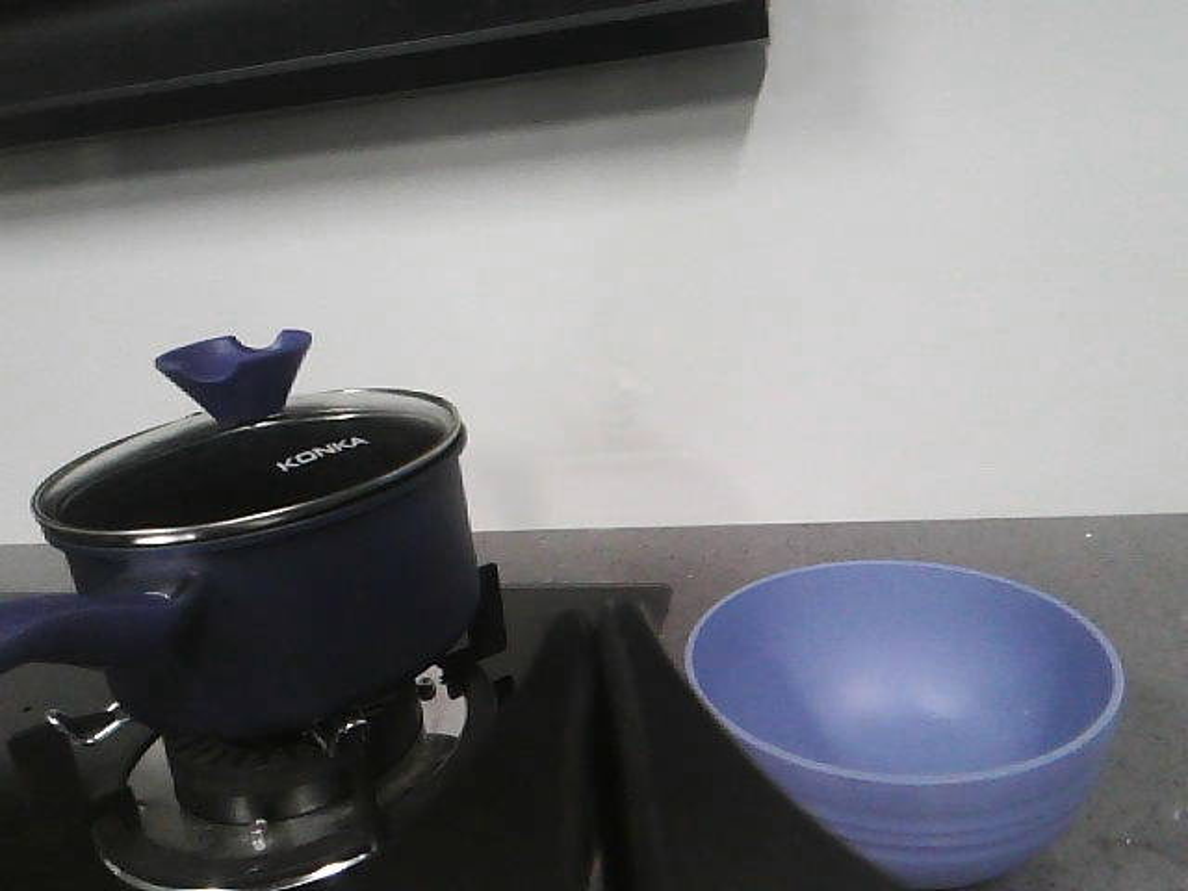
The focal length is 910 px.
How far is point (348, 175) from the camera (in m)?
0.609
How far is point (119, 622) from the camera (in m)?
0.283
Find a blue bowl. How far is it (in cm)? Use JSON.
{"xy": [925, 704], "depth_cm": 36.5}
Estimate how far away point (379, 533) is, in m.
0.342
